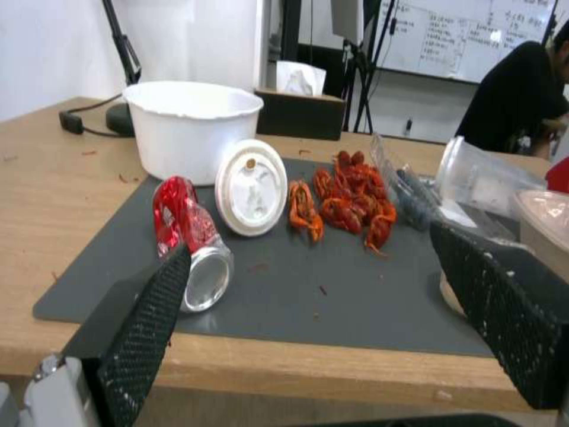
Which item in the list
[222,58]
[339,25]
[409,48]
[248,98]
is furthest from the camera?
[409,48]

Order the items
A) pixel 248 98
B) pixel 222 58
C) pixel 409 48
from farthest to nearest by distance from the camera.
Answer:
1. pixel 409 48
2. pixel 222 58
3. pixel 248 98

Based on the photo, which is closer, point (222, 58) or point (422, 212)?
point (422, 212)

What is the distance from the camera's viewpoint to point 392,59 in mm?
2429

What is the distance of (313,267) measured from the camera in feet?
1.11

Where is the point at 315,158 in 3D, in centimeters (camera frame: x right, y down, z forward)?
(7.1, -9.7, 63.9)

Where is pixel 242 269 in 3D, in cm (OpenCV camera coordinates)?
(-4.6, 4.4, 32.2)

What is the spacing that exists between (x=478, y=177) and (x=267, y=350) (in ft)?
1.41

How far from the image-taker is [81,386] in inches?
2.44

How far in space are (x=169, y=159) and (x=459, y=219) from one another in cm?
46.9

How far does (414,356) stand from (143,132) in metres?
0.41

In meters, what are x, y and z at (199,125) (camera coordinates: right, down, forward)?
(-0.118, -0.096, 0.406)

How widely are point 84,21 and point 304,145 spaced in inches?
24.06

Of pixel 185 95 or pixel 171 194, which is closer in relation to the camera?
pixel 171 194

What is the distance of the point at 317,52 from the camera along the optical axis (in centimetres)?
257.4

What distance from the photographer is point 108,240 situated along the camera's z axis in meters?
0.34

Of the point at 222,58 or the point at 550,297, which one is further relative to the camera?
the point at 222,58

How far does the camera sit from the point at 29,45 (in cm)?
74.6

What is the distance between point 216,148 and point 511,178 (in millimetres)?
470

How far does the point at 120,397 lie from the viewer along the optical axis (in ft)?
0.23

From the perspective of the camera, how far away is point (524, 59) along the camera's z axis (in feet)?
4.92

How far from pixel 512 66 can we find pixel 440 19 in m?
0.99

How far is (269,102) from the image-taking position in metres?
0.69
